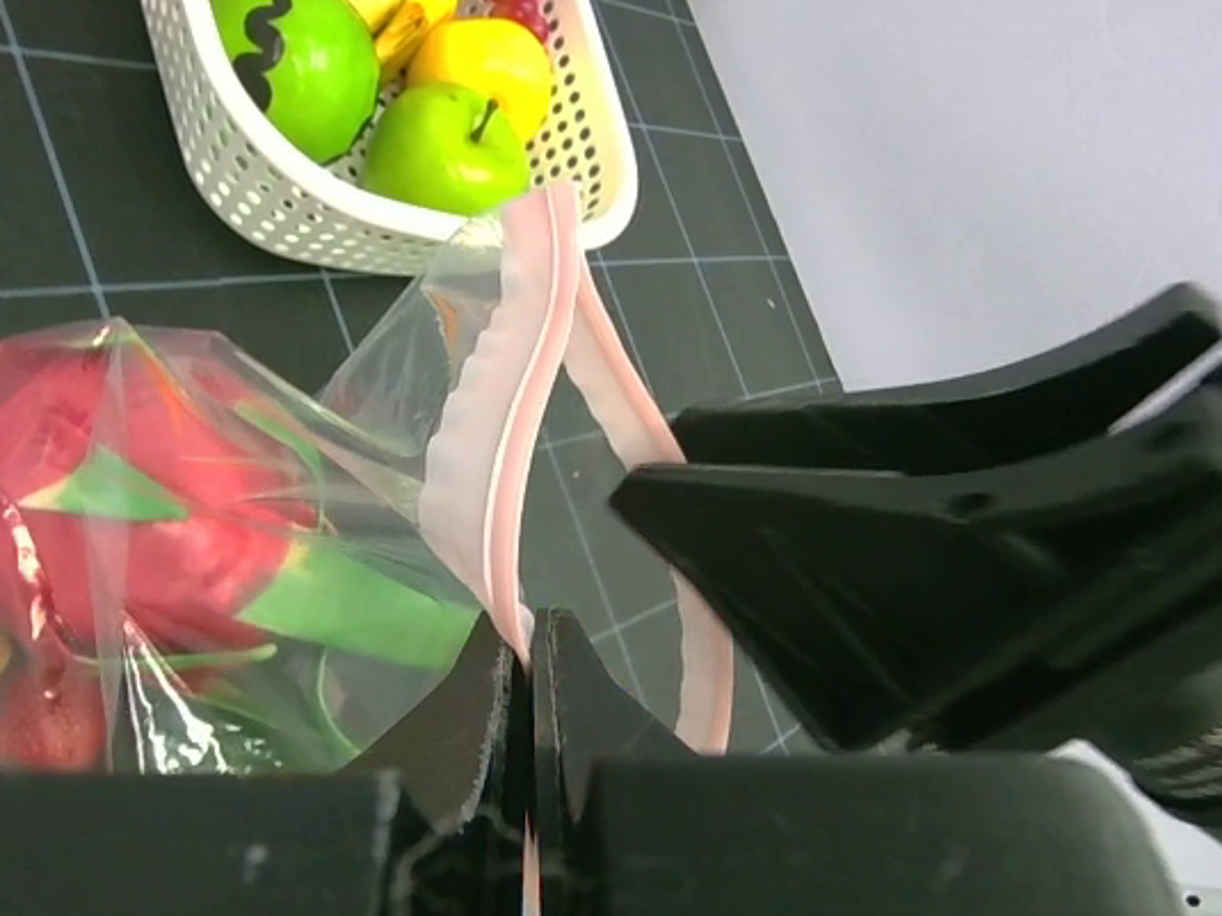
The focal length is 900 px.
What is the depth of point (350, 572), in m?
0.256
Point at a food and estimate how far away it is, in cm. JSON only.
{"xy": [448, 154], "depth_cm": 41.5}
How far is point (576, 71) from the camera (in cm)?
49.4
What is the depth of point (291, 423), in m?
0.270
